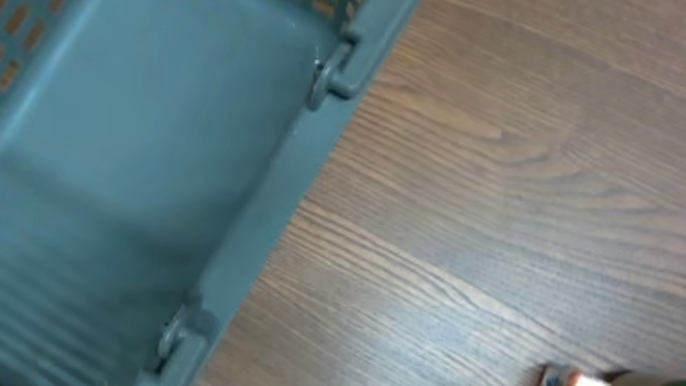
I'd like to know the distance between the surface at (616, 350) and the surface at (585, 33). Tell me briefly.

That's roughly 251 millimeters.

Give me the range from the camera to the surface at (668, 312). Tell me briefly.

Looks like 463 millimeters.

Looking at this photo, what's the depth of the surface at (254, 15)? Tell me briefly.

It's about 477 millimeters away.

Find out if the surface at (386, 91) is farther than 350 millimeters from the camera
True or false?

true

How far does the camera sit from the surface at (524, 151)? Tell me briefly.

I'd say 485 millimeters.

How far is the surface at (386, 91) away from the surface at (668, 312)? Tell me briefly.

Close to 271 millimeters.

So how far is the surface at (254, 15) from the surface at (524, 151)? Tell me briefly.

~240 millimeters

